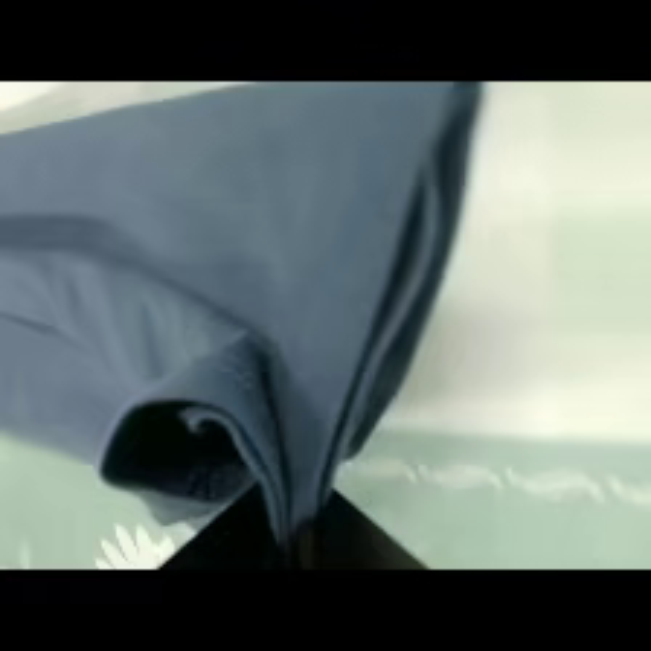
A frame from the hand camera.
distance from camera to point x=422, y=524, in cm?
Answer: 29.2 cm
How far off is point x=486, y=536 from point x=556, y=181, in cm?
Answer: 14.4 cm
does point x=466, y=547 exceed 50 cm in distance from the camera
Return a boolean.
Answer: False
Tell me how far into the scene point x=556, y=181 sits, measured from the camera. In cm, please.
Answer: 21.6 cm
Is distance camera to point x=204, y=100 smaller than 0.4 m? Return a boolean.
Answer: True
